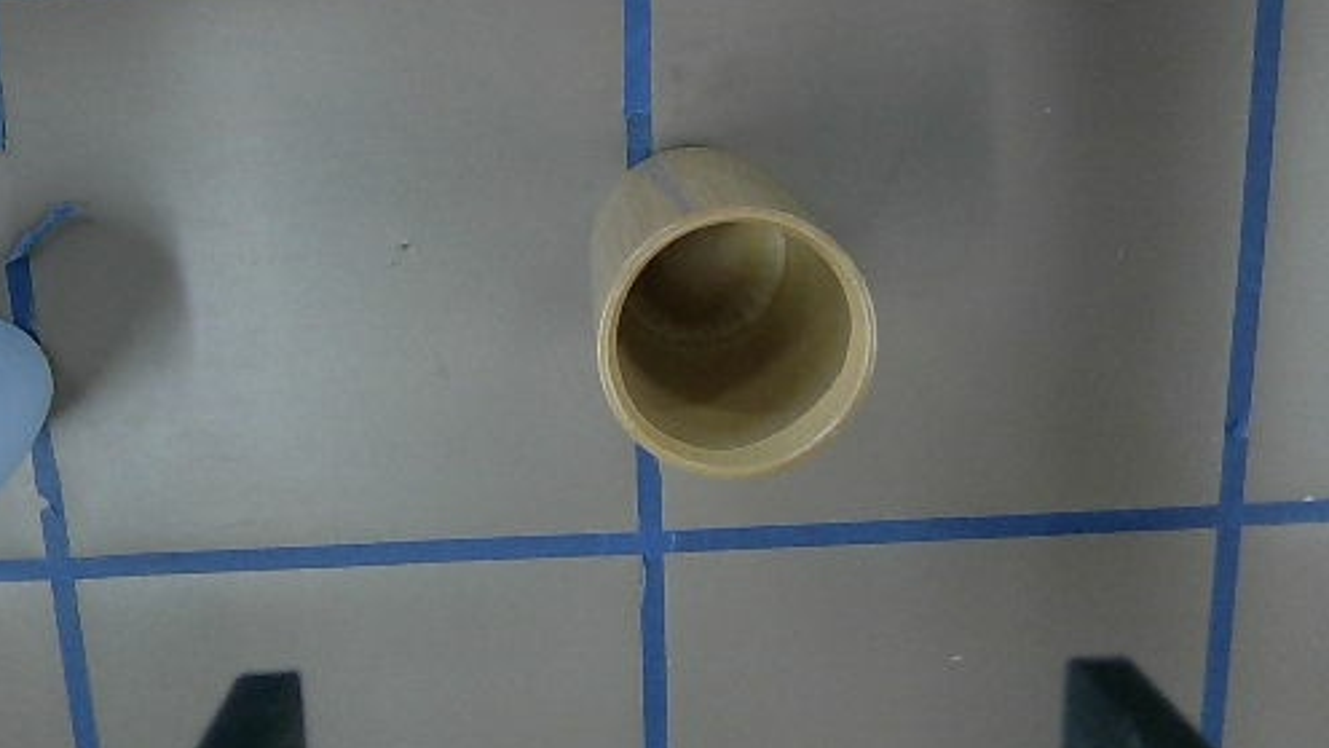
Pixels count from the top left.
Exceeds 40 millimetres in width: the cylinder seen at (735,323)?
Yep

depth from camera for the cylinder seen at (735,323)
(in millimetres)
483 millimetres

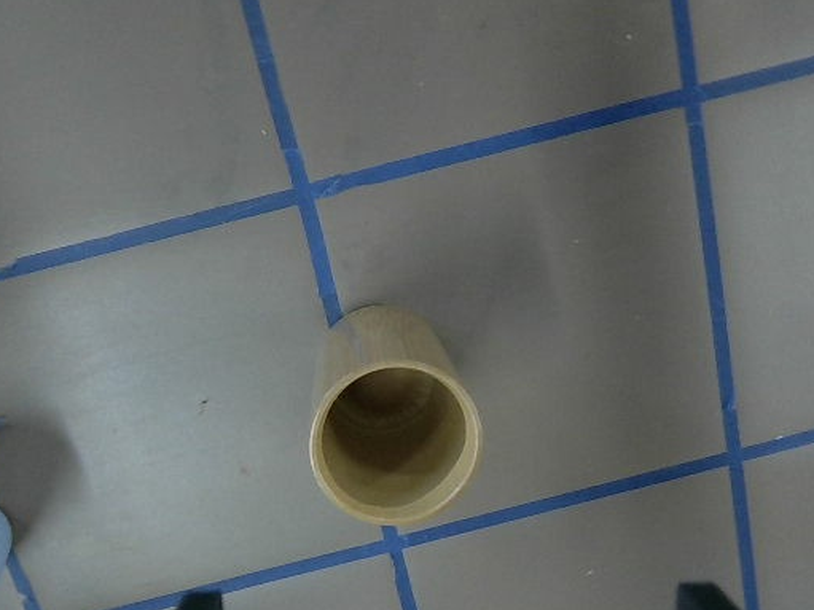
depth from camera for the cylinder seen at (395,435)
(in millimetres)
456 millimetres

